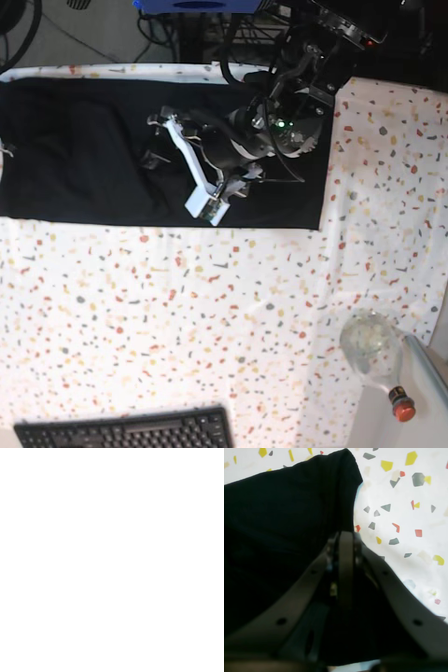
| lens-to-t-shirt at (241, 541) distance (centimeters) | 19 |
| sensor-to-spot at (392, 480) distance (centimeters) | 18 |
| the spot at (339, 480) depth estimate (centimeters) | 18 |
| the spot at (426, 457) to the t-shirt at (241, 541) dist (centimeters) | 21 |
